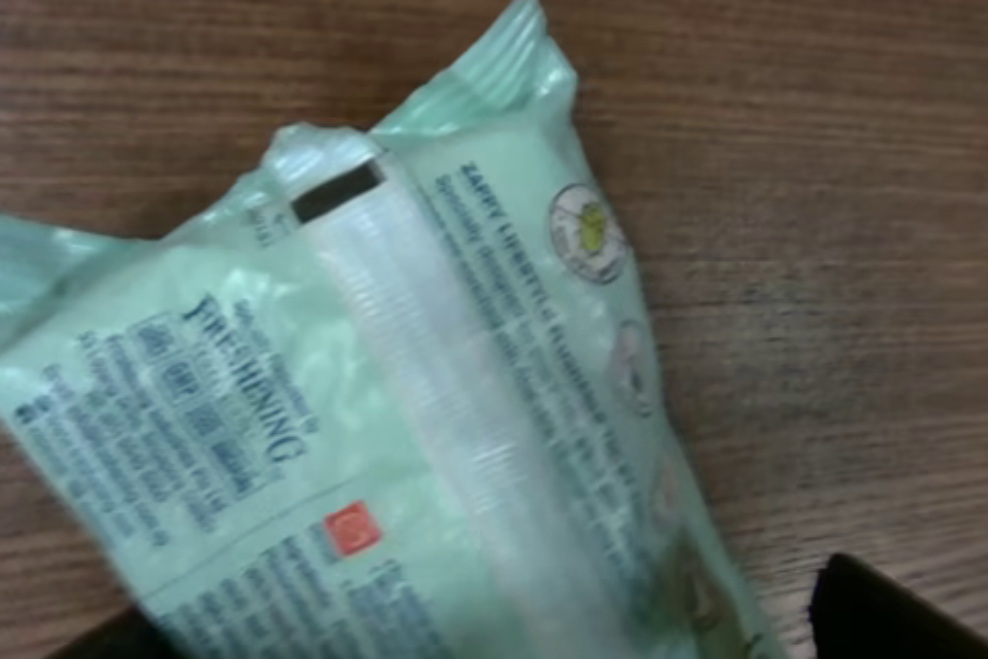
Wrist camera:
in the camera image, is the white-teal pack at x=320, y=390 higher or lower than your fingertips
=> higher
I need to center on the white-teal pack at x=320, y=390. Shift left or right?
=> left
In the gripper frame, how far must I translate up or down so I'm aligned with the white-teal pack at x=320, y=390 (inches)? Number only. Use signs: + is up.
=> 1.5
